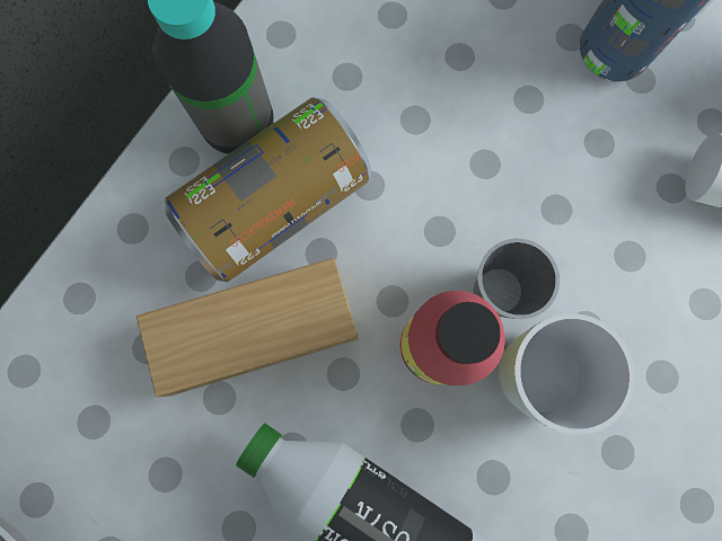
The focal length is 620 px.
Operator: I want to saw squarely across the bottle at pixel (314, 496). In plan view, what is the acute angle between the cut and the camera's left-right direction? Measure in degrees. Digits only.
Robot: 58
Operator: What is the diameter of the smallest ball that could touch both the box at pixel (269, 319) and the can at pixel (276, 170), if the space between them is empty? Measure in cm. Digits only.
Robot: 0.5
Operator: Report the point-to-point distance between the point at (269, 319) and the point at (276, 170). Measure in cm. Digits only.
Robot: 9.3
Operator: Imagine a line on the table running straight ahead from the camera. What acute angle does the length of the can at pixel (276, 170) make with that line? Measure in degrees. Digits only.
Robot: 52
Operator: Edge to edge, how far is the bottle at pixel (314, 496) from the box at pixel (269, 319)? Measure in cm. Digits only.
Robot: 3.4
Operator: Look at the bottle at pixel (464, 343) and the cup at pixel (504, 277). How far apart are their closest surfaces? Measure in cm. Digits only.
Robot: 0.5
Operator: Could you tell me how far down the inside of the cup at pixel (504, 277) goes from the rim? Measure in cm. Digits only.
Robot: 5.3
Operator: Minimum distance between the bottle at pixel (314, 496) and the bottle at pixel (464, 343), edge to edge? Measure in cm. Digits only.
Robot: 5.9
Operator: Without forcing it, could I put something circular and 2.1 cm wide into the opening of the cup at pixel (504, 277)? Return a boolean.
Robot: true
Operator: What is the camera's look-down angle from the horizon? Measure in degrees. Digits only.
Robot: 80
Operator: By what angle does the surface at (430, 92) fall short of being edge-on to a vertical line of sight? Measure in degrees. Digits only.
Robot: 90
